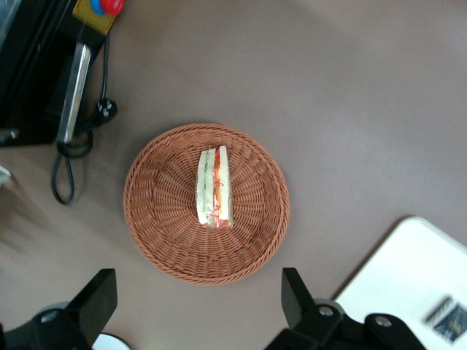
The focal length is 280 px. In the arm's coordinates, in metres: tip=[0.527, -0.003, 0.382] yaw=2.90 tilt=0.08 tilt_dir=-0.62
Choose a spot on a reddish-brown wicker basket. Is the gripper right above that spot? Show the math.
Reddish-brown wicker basket: at (195, 254)
Where the gripper would land: (241, 180)
Gap right in the image ≈ -0.092 m
Gap up in the image ≈ -0.149 m
Image right, in the arm's axes = (cos(yaw), sin(yaw)) = (cos(2.90), sin(2.90)) = (-0.971, 0.239)
Image up, in the arm's axes = (-sin(yaw), cos(yaw)) = (-0.239, -0.971)
Move = gap right · image right + gap up · image up = -0.092 · (-0.971, 0.239) + (-0.149) · (-0.239, -0.971) = (0.125, 0.123) m
Target = tip + move = (0.527, -0.003) + (0.125, 0.123) = (0.652, 0.120) m
Distance to move = √(0.125² + 0.123²) = 0.175 m
Lined up (within 0.02 m)? 0.175 ≥ 0.02, so no
